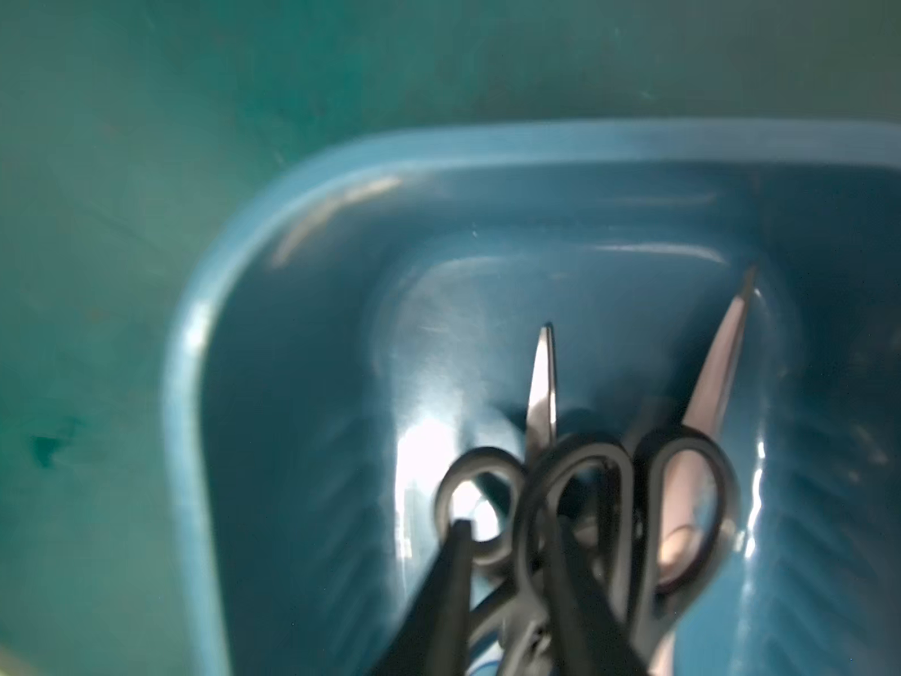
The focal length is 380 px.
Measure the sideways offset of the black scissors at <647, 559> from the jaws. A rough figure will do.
Right by 4 centimetres.
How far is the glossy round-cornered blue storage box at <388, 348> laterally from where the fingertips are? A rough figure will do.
Left by 4 centimetres.
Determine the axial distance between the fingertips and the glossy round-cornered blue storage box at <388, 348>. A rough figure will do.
About 5 centimetres.
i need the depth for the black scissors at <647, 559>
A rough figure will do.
About 10 centimetres.
